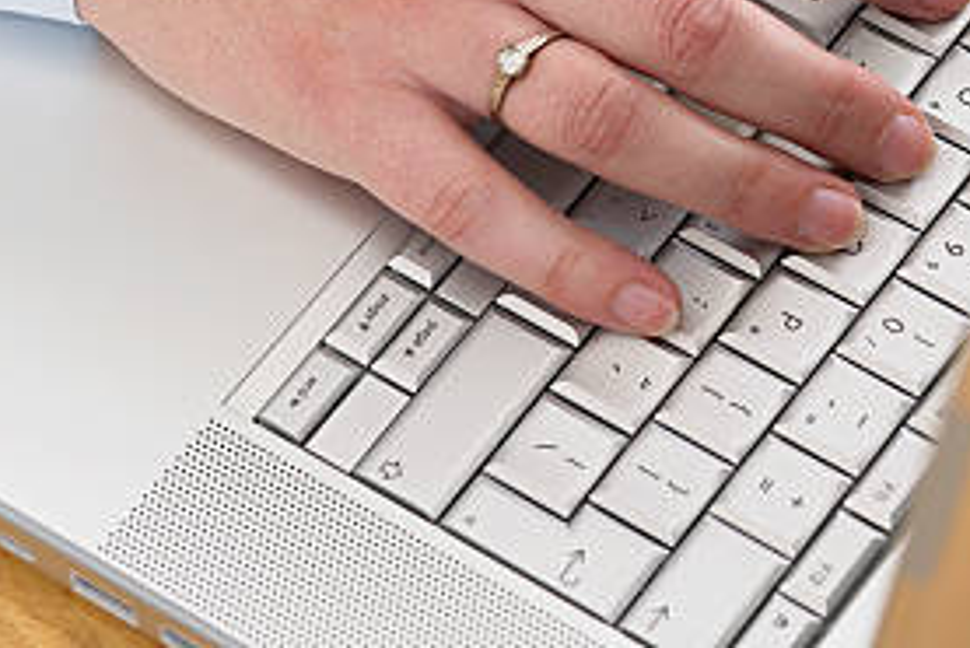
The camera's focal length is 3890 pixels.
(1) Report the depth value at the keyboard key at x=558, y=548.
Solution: 67.6 centimetres
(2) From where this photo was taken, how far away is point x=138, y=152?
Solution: 72.5 centimetres
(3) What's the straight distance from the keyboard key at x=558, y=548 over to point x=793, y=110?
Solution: 9.0 centimetres
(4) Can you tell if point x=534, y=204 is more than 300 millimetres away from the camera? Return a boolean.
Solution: true
